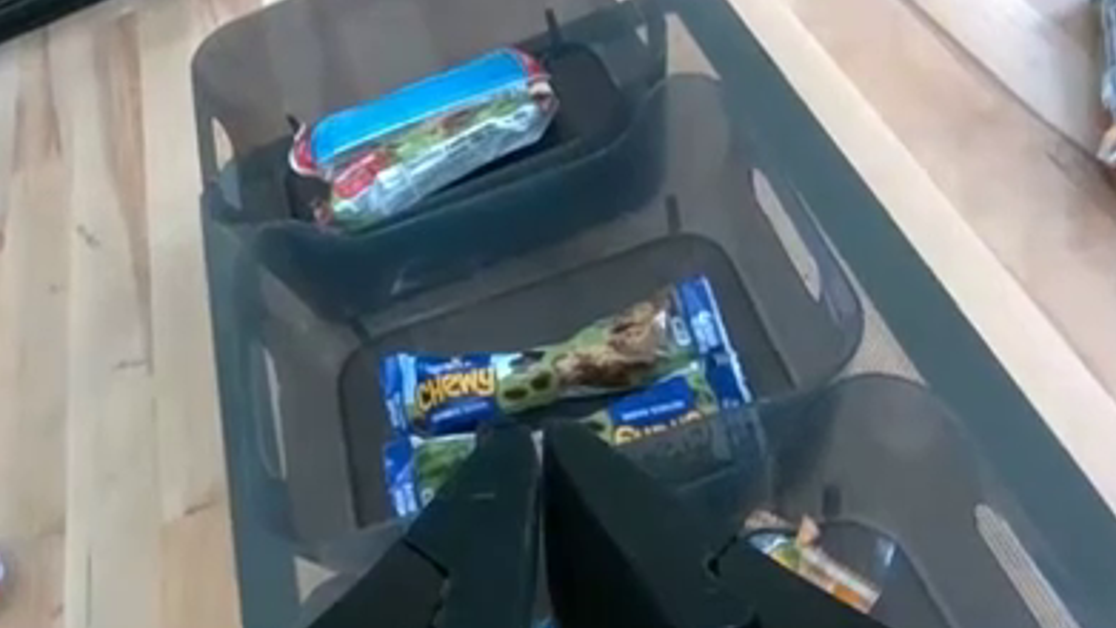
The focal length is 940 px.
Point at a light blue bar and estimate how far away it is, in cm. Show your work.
Pixel: (426, 129)
Edge pixels: (319, 181), (551, 92)
Span in the image = √((551 − 319)² + (181 − 92)²) = 248 px
Actual span ≈ 11.8 cm
Depth = focal length × actual span / span in the image = 940 × 11.8 / 248 = 44.7 cm
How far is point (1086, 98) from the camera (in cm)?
38.3
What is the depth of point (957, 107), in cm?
39.8
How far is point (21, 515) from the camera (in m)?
0.415
